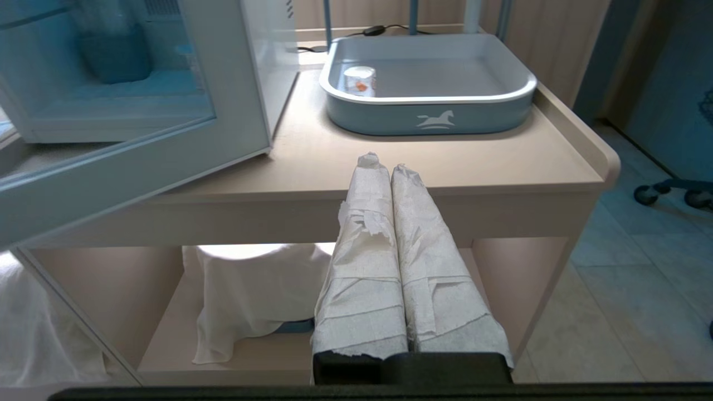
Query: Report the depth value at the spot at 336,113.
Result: Looks like 57.1 centimetres.
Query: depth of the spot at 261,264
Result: It's 72.2 centimetres away.
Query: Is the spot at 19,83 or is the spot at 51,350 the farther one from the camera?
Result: Farther: the spot at 51,350
